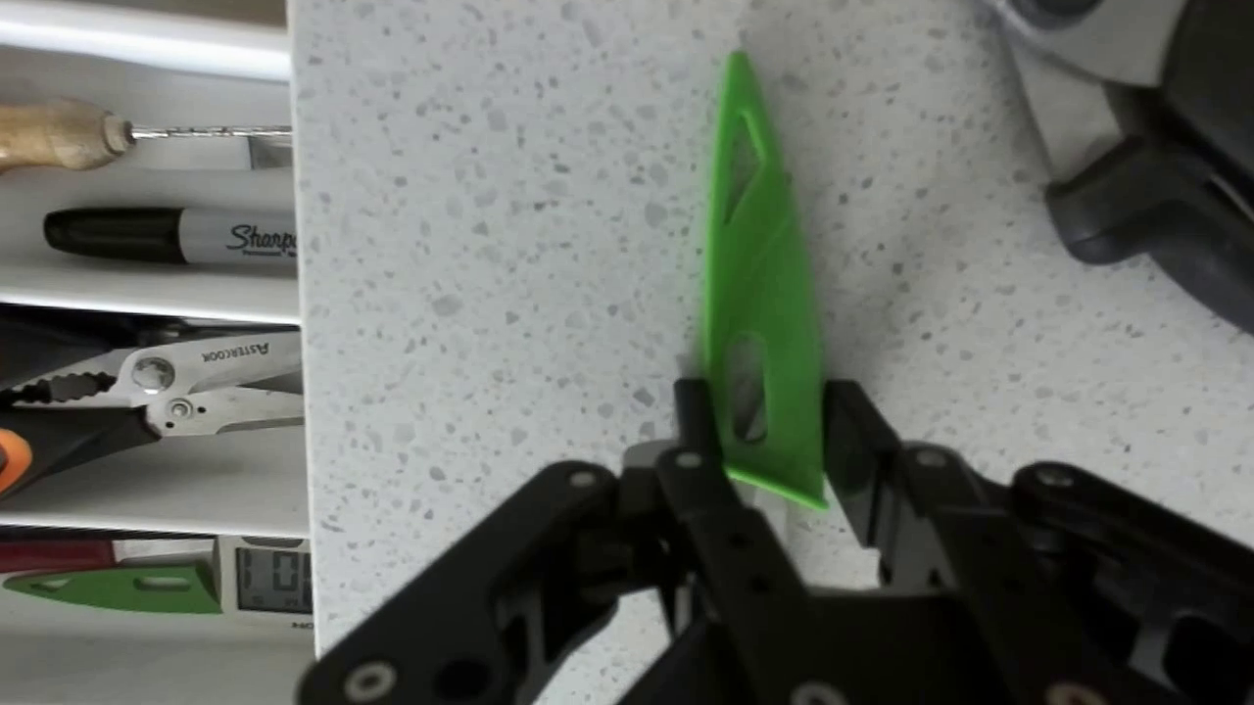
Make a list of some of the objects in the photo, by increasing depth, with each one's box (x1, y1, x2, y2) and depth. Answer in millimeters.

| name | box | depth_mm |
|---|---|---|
| wooden handle tool | [0, 99, 291, 172] | 260 |
| white drawer organizer | [0, 0, 314, 705] | 267 |
| black sharpie marker | [44, 208, 298, 270] | 286 |

